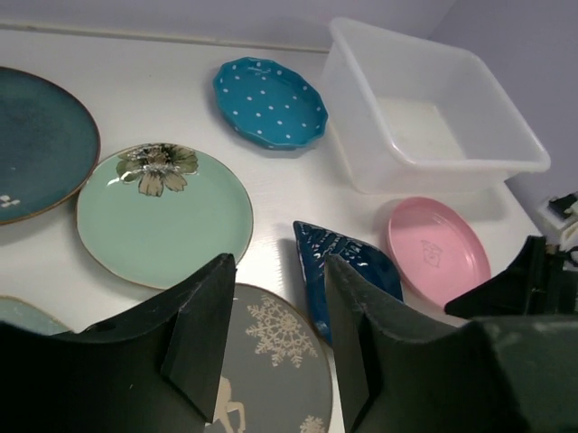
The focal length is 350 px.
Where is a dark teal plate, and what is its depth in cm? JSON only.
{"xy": [49, 133], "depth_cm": 40.5}
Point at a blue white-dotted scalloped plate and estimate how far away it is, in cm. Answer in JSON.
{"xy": [275, 110], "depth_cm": 59.4}
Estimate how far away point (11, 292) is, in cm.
32.6
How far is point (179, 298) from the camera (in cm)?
9.5
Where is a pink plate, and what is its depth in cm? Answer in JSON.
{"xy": [438, 254], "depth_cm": 57.8}
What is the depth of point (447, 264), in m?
0.574
